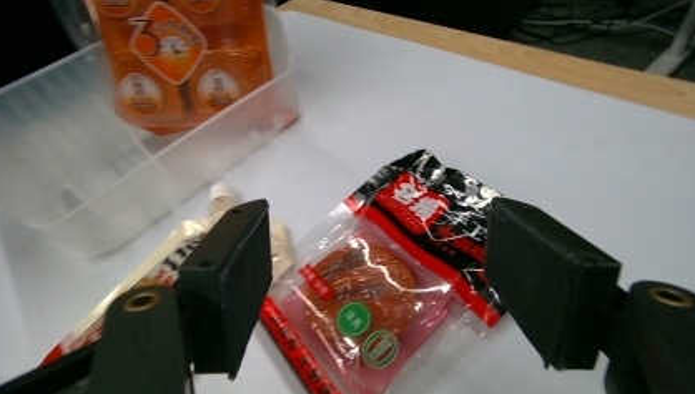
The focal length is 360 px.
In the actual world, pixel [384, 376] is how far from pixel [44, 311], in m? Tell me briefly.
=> roughly 0.241 m
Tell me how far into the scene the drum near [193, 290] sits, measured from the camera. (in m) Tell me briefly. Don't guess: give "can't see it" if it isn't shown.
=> can't see it
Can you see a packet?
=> Yep
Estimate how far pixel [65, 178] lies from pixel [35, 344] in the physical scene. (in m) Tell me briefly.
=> 0.162 m
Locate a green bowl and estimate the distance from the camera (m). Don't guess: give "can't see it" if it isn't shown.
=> can't see it
